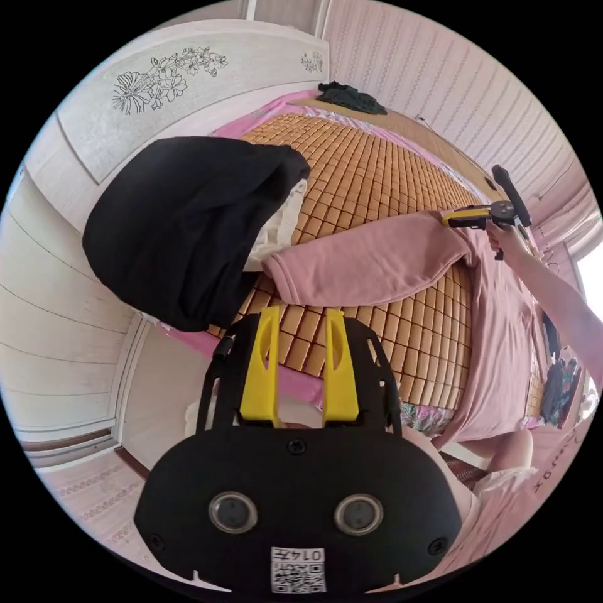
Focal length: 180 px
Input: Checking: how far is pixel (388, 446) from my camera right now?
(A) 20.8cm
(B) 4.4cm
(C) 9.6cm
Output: B
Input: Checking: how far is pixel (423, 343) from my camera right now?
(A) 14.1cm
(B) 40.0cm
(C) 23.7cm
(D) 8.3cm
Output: C
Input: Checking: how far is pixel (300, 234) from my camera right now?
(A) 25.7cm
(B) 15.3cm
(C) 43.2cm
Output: A
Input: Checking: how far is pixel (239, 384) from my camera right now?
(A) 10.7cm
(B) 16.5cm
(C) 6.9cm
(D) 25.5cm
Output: C
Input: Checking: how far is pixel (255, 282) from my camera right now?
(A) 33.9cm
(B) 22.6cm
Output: B
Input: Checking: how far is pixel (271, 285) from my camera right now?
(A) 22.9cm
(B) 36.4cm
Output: A
